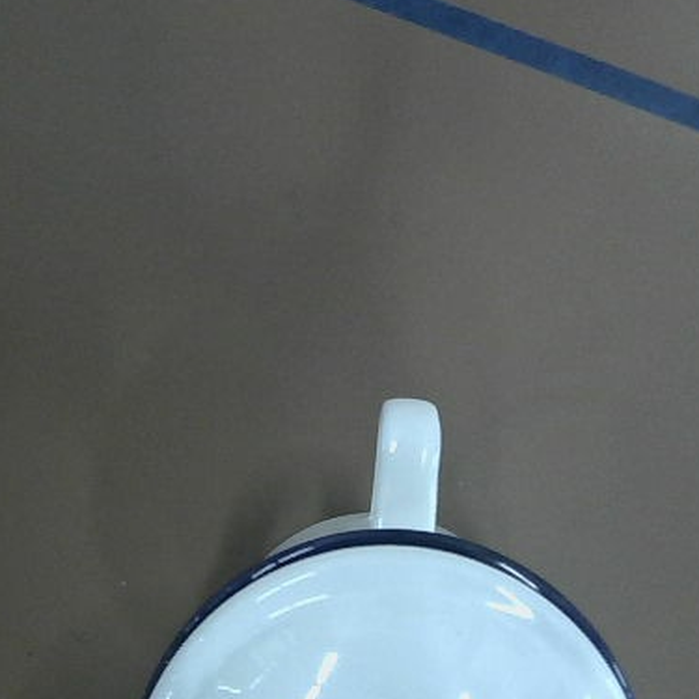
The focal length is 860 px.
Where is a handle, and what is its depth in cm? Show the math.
Pixel: (409, 425)
Edge pixels: (375, 462), (439, 467)
Size in pixels = √((439 - 375)² + (467 - 462)²) = 64 px
Actual size ≈ 1.5 cm
Depth = focal length × actual size / size in pixels = 860 × 1.5 / 64 = 20.2 cm
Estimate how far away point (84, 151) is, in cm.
28.3
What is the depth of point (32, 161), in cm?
28.3
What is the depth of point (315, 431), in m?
0.282
